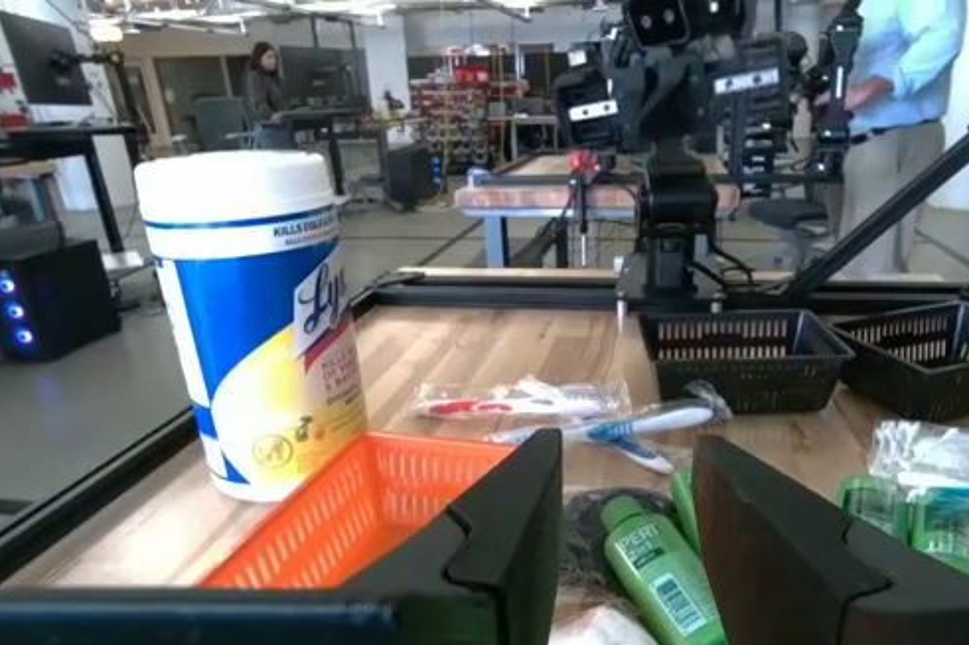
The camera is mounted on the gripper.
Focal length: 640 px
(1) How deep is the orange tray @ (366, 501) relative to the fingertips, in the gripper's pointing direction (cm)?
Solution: 22.7
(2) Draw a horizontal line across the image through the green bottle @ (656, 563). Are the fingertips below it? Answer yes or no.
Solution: No
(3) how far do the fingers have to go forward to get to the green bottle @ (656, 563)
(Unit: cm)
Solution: 16.1
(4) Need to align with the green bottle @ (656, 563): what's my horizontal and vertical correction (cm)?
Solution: 3.1 to the right, then 14.2 down
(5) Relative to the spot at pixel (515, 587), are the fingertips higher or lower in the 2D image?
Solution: Higher
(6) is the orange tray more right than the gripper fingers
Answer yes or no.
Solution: No
